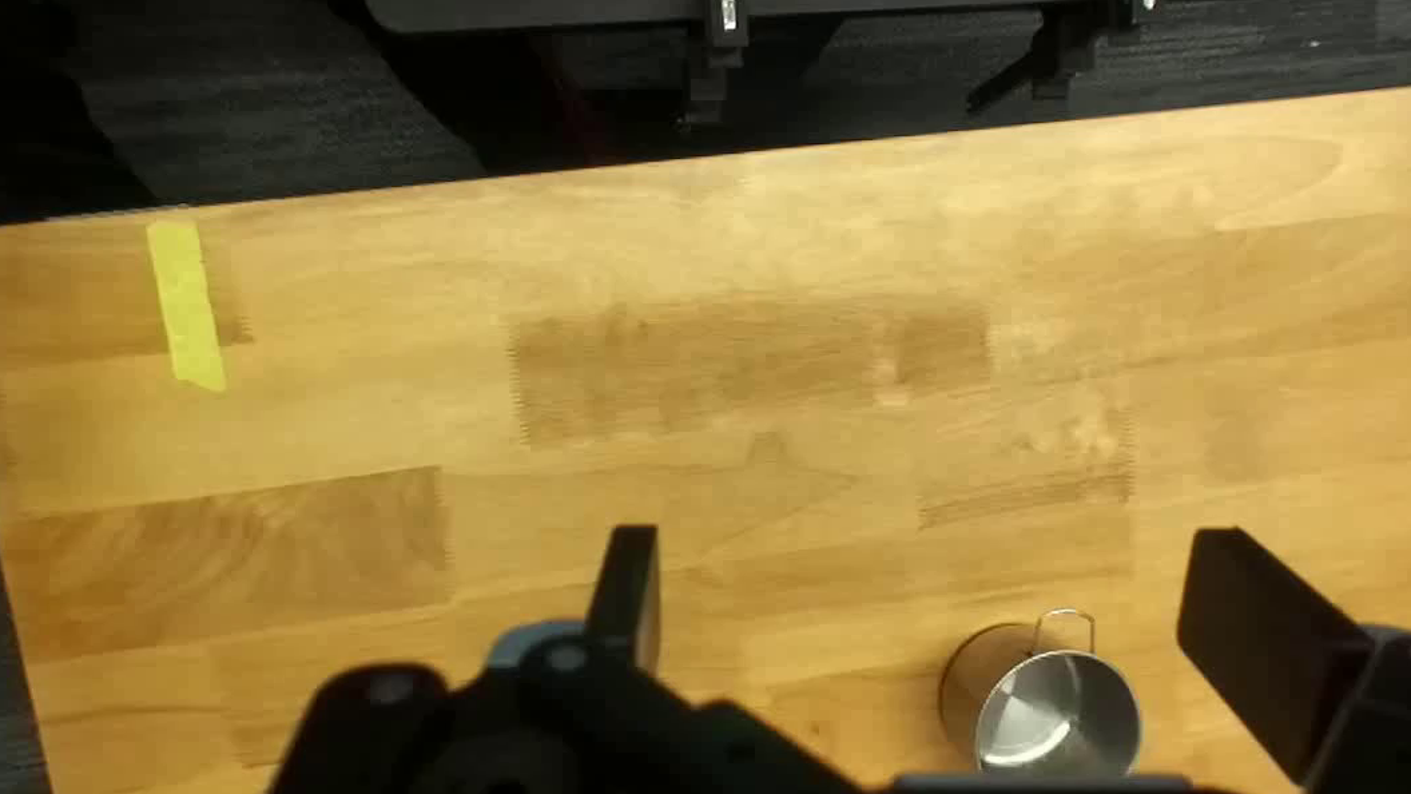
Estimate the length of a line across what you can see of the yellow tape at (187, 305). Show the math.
Actual size: about 8.7 cm
Opposite edges: (169, 221), (201, 387)
Size in the image = sqrt((201 - 169)^2 + (387 - 221)^2) = 169 px
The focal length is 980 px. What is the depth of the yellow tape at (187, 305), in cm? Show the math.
Depth = focal length * actual size / size in the image = 980 * 8.7 / 169 = 50.4 cm
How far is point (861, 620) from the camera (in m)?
0.574
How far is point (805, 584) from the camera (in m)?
0.568
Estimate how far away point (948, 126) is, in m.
1.379
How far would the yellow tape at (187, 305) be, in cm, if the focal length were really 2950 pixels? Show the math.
Depth = focal length * actual size / size in the image = 2950 * 8.7 / 169 = 151.9 cm
